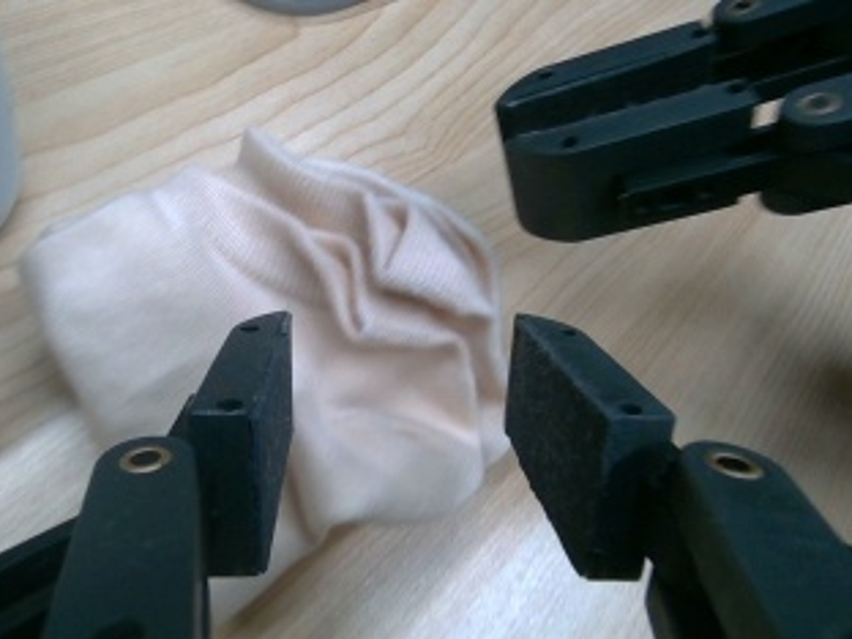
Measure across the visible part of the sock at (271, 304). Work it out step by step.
Real size ≈ 8.2 cm
Endpoints: (205, 169), (379, 522)
Apparent size = √((379 − 205)² + (522 − 169)²) = 394 px
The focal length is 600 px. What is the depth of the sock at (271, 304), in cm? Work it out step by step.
Distance = focal length × real size ÷ apparent size = 600 × 8.2 ÷ 394 = 12.5 cm
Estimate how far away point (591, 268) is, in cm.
19.3
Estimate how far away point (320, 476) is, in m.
0.108
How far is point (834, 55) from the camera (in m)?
0.111
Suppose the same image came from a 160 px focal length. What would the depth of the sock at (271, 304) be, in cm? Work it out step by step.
Distance = focal length × real size ÷ apparent size = 160 × 8.2 ÷ 394 = 3.3 cm
